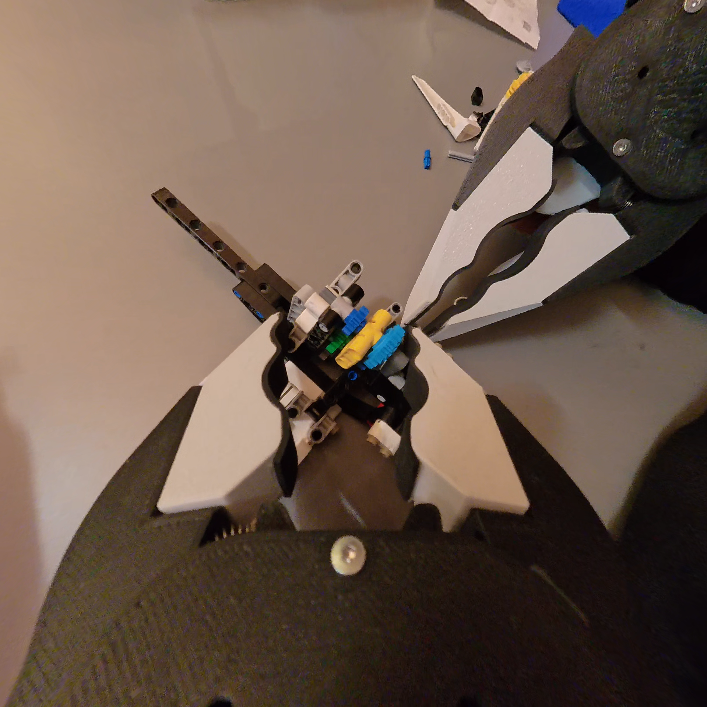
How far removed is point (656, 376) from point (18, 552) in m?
0.383

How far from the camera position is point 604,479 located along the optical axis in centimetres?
18.6

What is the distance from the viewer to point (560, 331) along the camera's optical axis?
0.718 ft

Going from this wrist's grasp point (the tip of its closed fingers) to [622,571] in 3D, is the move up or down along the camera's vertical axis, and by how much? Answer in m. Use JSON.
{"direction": "down", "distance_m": 0.053}

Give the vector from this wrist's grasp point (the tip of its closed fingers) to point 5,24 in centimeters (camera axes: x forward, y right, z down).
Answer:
(5.4, -24.2, -21.5)

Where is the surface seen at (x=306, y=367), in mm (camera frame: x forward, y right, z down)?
(143, -22, 7)

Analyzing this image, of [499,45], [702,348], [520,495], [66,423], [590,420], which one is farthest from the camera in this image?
[499,45]

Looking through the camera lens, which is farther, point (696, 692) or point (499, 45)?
point (499, 45)

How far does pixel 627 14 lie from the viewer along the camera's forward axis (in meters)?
0.104

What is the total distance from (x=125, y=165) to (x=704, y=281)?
16.81 inches

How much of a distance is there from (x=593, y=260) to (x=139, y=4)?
15.23 inches

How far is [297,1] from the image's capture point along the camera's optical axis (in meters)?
0.288

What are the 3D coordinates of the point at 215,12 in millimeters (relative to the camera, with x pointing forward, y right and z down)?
(258, -119, -296)

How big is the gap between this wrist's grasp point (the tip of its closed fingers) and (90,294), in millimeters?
142

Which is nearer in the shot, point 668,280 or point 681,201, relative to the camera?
point 681,201

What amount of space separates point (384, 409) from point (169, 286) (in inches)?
5.51

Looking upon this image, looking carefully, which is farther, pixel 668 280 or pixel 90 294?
pixel 668 280

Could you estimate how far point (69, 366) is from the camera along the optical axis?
14.6 centimetres

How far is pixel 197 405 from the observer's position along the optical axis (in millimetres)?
86

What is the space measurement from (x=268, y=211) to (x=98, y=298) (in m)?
0.112

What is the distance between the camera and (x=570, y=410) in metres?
0.198

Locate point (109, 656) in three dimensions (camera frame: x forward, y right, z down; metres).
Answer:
(0.040, -0.033, 0.041)

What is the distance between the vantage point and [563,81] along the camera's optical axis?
116 mm

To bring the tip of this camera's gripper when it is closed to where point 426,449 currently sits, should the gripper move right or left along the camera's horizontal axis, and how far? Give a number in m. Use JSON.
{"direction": "right", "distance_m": 0.018}

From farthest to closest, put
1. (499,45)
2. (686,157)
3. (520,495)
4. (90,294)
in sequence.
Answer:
(499,45) > (90,294) > (686,157) > (520,495)

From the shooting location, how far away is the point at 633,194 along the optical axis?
12.6 cm

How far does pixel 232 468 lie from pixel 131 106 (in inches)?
10.70
